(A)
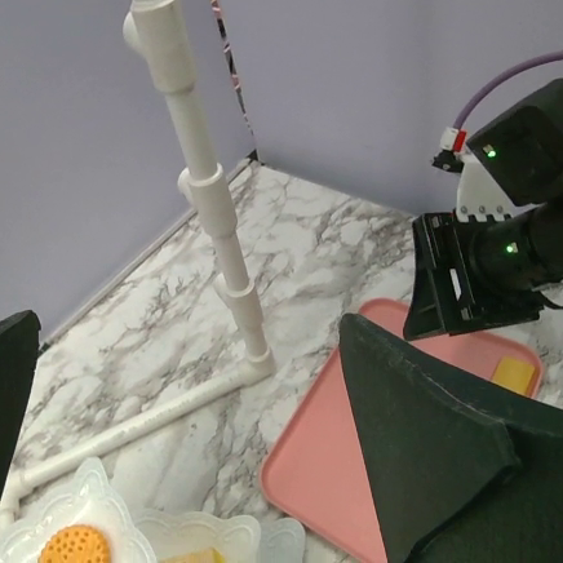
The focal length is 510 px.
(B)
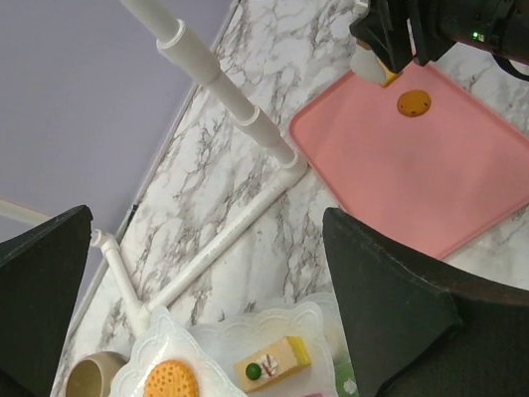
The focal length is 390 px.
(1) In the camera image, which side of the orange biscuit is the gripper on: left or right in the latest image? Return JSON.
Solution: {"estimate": "right"}
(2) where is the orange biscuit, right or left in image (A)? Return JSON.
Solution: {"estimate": "left"}
